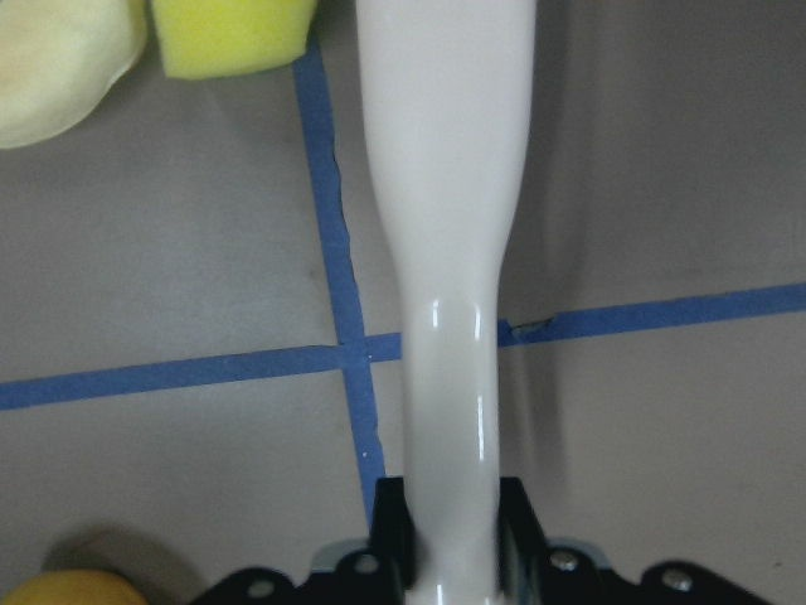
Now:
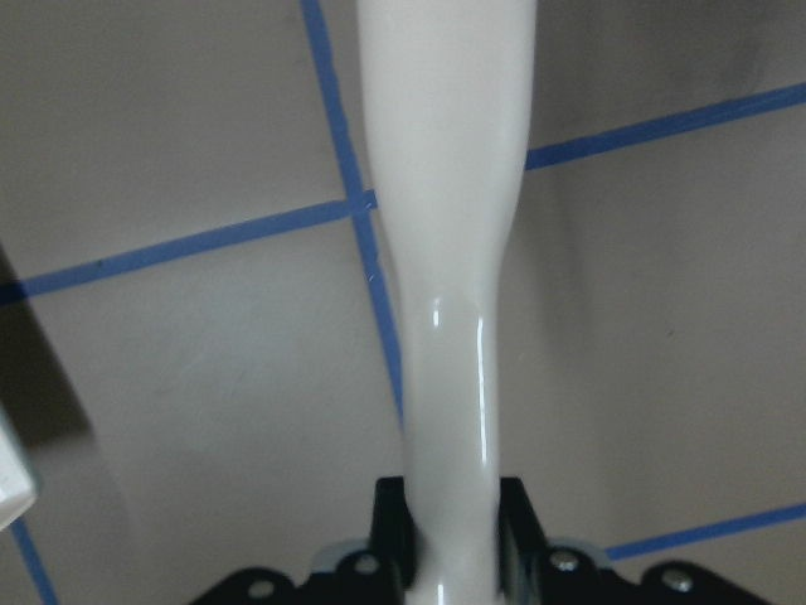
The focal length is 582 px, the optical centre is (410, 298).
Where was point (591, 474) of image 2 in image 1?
out of view
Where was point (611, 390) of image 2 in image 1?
out of view
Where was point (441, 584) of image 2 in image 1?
moved
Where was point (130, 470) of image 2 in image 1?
out of view
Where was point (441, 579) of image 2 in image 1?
moved
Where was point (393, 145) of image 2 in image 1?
moved
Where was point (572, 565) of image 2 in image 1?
on the gripper
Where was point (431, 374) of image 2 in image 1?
moved
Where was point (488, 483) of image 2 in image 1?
moved
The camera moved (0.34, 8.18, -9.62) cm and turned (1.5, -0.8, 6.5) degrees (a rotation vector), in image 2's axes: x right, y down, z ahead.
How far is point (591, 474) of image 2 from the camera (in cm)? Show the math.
Same point in image 1: out of view, so can't triangulate
Depth ≈ 33.9 cm
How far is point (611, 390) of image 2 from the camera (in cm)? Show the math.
Same point in image 1: out of view, so can't triangulate
Depth ≈ 32.6 cm
